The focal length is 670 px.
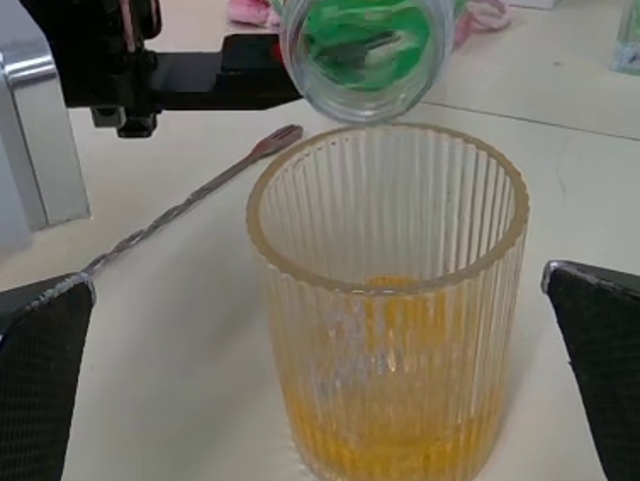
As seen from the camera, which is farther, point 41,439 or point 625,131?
point 625,131

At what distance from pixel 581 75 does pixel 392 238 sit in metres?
0.226

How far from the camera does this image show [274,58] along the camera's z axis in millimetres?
205

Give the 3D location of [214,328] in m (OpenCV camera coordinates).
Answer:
(-0.041, 0.034, 0.257)

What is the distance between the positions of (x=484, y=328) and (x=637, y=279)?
7.1cm

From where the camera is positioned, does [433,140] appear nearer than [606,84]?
Yes

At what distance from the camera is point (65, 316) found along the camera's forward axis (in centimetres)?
8.6

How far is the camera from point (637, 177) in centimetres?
30.7

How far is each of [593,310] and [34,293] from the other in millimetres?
74

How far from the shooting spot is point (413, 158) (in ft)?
0.631

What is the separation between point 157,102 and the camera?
0.203 meters

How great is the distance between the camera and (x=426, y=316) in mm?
150

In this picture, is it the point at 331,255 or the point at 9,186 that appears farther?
the point at 331,255

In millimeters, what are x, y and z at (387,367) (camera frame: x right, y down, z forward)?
(16, 30, 161)

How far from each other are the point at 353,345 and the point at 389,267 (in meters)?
0.059

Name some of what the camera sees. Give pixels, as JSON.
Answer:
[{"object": "glass", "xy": [387, 306]}]

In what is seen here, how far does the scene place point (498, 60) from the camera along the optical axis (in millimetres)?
398

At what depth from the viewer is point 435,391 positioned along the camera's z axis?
0.549 feet
